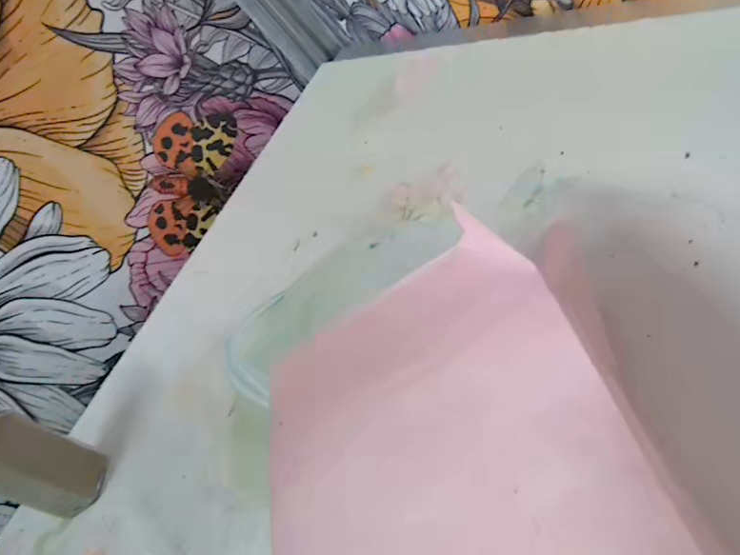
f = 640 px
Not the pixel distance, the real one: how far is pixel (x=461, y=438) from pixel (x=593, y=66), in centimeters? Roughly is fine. 28 cm
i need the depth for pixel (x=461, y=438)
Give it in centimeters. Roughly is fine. 20 cm
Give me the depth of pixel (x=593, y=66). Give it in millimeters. 398 mm
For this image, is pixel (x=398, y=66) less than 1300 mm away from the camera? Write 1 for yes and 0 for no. 1
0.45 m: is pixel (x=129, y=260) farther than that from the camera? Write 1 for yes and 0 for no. 1
